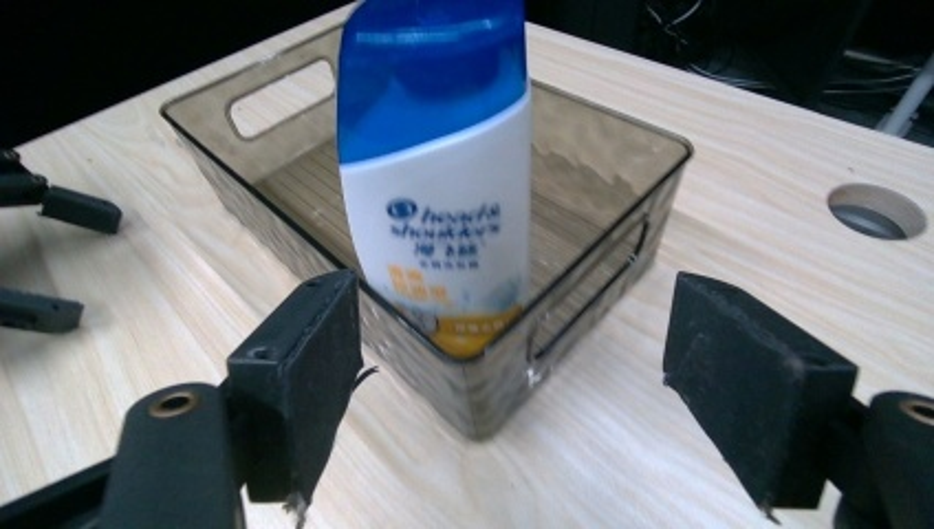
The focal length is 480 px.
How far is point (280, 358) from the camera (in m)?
0.066
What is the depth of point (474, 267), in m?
0.151
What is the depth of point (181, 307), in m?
0.283
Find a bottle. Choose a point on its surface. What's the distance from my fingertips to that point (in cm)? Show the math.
Where the fingertips would meet: at (504, 292), depth ~ 11.2 cm
Bottle: at (432, 78), depth ~ 11.2 cm
Ahead = object depth - fingertip depth = 11.2 - 11.2 = 0.0 cm
Right of the fingertips ~ -1.7 cm
Down from the fingertips ~ -5.0 cm
Total distance = sqrt(ahead**2 + right**2 + down**2) = sqrt(0.0**2 + (-1.7)**2 + (-5.0)**2) = 5.3 cm
